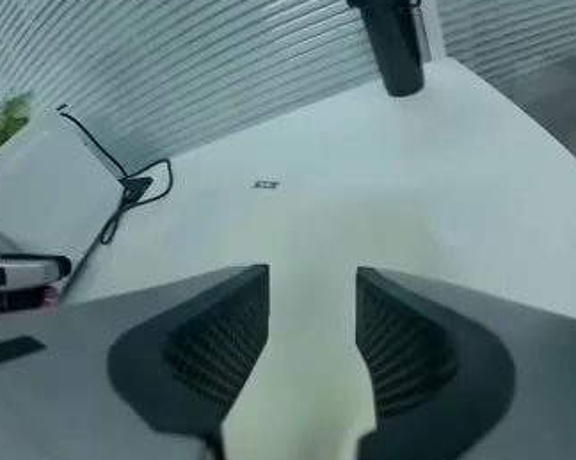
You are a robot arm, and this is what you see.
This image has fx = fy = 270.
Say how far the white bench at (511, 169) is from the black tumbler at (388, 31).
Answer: roughly 246 millimeters
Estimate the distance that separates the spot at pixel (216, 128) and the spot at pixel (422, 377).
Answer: roughly 588 millimeters
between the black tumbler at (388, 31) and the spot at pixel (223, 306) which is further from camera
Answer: the black tumbler at (388, 31)
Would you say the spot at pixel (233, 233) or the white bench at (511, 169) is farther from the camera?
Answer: the spot at pixel (233, 233)
